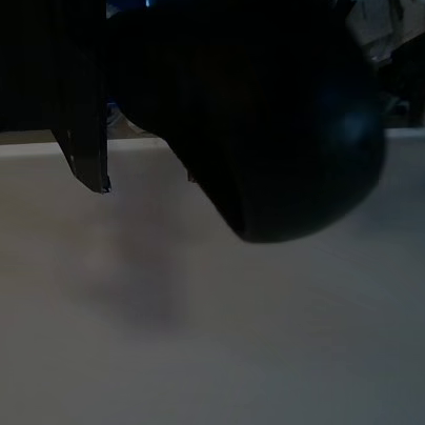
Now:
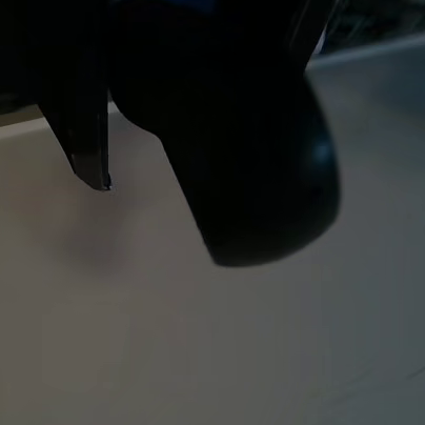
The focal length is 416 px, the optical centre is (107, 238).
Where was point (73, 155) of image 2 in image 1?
on the gripper
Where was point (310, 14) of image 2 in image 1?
on the gripper
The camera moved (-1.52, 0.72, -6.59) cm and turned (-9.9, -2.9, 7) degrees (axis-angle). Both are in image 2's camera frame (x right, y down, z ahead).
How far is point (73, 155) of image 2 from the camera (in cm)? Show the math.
Match in image 1: it moves with the camera, so can't triangulate
Depth by eye: about 8.2 cm
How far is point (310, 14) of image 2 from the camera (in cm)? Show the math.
Match in image 1: it moves with the camera, so can't triangulate
Depth by eye: about 7.4 cm
